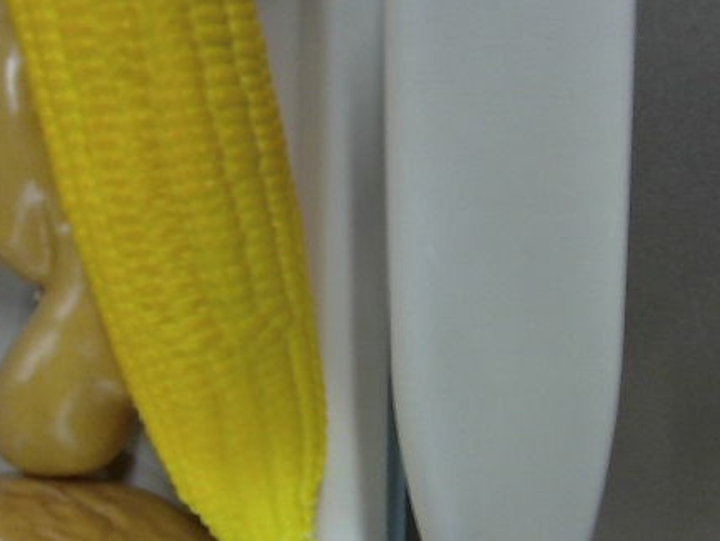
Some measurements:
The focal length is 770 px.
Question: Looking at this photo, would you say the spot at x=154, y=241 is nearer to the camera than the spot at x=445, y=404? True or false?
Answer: false

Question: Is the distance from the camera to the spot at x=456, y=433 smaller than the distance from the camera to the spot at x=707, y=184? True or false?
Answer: true

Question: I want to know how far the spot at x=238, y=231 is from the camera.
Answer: 16.2 centimetres

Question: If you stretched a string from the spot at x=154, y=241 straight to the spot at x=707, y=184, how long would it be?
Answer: 12.6 centimetres

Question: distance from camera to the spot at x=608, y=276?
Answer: 11.3 centimetres

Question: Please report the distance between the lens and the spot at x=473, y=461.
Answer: 11.8 centimetres

